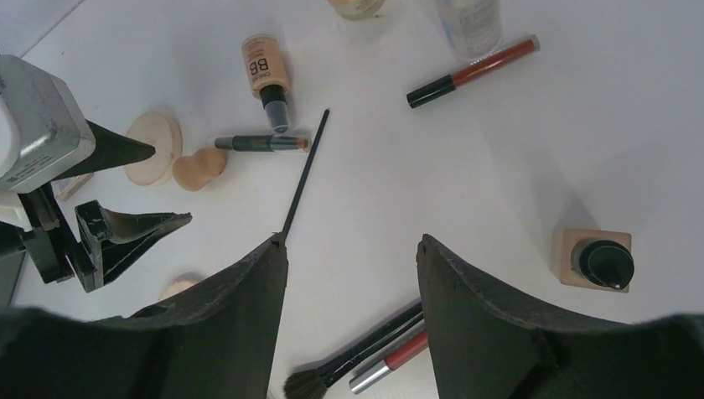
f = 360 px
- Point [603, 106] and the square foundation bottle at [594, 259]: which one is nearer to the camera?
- the square foundation bottle at [594, 259]
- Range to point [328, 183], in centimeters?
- approximately 33.5 centimeters
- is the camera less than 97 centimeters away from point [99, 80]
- yes
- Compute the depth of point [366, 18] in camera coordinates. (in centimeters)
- approximately 33.5 centimeters
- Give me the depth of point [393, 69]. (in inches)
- approximately 12.5 inches
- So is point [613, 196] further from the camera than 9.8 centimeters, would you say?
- yes
